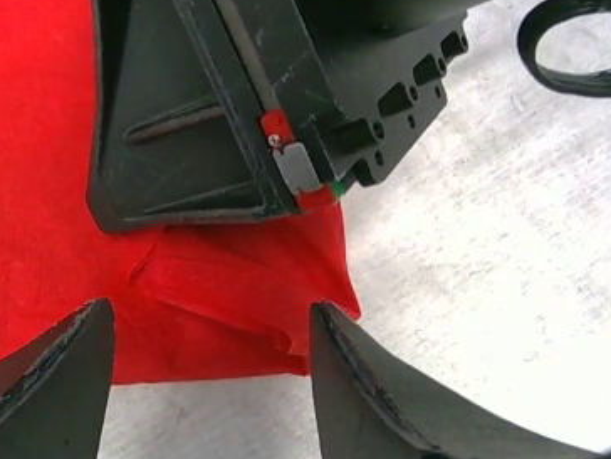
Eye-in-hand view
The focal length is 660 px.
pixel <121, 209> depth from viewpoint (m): 0.178
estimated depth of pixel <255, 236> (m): 0.184
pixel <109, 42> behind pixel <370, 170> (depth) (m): 0.024
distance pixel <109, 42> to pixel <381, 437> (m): 0.110
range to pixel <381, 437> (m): 0.080
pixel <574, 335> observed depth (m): 0.228
